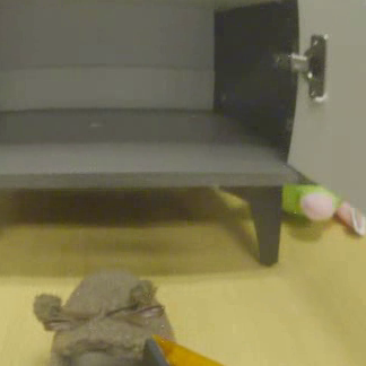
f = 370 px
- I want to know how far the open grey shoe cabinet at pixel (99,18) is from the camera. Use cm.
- 44.7cm
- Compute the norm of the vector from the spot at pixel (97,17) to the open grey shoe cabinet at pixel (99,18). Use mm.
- 3mm
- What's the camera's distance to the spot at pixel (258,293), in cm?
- 35.1cm
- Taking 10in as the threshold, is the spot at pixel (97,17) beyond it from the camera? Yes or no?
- Yes
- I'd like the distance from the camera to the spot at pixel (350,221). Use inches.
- 21.2in
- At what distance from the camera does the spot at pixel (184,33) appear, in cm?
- 48.6cm
